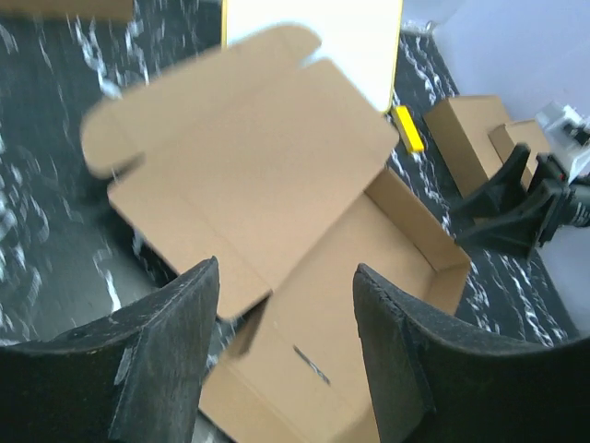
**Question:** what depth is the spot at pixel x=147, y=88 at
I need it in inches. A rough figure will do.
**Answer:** ~15 inches

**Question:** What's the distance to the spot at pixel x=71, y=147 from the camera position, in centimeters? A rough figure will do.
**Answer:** ~37 centimeters

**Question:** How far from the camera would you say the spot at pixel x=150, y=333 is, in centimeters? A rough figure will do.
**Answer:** ~8 centimeters

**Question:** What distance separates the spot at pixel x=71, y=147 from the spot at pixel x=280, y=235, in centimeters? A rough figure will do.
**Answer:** ~24 centimeters

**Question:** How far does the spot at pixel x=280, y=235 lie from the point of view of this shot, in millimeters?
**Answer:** ~380 millimeters

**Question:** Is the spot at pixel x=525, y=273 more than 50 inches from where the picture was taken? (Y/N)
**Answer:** N

